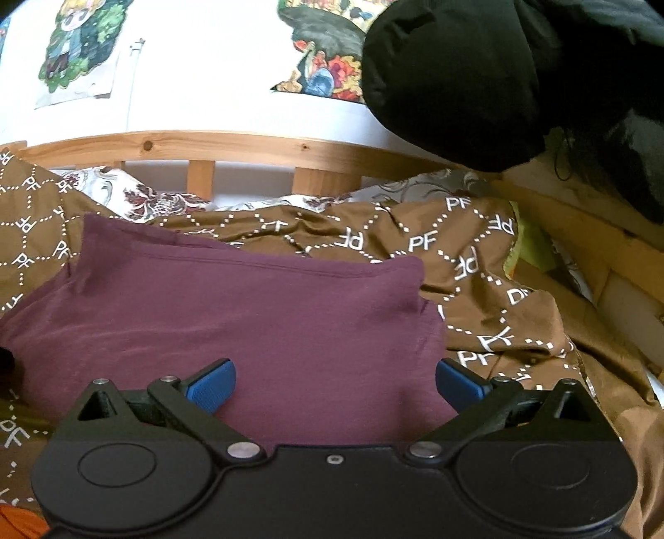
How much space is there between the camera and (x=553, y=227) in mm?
365

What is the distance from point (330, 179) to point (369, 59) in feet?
0.798

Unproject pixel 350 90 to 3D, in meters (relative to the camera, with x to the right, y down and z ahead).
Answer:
(0.030, -0.368, 0.503)

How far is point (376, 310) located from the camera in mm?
264

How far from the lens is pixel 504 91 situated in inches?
8.70

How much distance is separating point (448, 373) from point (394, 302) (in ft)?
0.496

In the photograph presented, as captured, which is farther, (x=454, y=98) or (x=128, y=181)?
(x=128, y=181)

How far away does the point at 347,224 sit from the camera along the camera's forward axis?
14.43 inches

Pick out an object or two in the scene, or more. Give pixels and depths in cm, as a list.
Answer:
- purple shirt (232, 314): 26.9 cm

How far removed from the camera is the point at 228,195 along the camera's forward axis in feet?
1.656

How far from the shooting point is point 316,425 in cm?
17.8

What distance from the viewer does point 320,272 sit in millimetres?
312

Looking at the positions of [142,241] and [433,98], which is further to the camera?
[142,241]

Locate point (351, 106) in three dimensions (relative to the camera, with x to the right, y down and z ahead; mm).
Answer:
(31, -337, 516)

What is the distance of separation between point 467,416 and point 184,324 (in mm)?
251

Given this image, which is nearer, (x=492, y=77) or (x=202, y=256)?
(x=492, y=77)

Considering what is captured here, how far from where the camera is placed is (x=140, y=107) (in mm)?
440

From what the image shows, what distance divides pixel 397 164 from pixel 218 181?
318 mm
